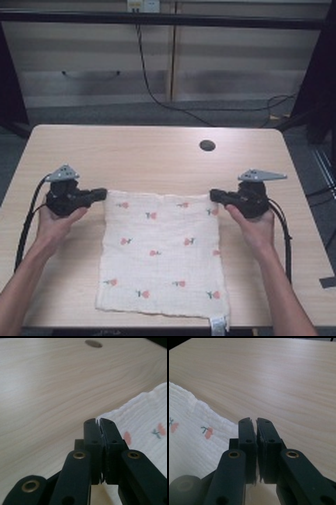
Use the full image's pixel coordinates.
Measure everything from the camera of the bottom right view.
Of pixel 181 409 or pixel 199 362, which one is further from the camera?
pixel 199 362

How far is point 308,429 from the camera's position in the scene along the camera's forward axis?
0.650 ft

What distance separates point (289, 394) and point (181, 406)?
17.0cm

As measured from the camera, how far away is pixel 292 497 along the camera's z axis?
0.207ft

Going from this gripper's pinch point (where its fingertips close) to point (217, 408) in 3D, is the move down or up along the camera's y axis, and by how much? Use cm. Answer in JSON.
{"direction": "up", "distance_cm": 2.8}

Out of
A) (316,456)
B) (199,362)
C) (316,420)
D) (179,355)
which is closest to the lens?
(316,456)

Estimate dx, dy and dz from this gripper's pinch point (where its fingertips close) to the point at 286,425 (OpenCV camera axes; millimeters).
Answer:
(46, -1, 95)

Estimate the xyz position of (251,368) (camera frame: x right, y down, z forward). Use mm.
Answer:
(-3, -114, 325)

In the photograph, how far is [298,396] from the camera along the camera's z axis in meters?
0.242

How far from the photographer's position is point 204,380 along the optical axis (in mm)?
324

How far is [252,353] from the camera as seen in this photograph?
37.2 cm

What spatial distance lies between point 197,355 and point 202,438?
1.108ft

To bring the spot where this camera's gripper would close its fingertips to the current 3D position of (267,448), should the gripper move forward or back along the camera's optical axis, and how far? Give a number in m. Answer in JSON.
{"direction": "back", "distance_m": 0.037}

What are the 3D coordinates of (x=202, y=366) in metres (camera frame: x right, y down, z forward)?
(-0.128, -0.141, 0.374)

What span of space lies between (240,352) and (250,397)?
0.189 m

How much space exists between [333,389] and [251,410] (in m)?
0.130

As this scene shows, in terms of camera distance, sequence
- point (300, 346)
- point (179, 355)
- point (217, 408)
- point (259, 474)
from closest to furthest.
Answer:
point (259, 474), point (217, 408), point (300, 346), point (179, 355)

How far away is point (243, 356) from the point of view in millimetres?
369

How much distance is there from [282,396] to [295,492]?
0.207 metres

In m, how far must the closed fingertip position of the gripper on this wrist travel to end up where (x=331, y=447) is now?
0.112

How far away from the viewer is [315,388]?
249 mm

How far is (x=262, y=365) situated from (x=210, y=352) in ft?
0.617

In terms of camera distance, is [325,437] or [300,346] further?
[300,346]

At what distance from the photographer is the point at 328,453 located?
0.173m

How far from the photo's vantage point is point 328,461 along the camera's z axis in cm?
16.7

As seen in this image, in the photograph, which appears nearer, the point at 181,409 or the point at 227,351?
the point at 181,409

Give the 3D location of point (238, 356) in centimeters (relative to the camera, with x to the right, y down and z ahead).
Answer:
(-3.4, -16.2, 37.3)
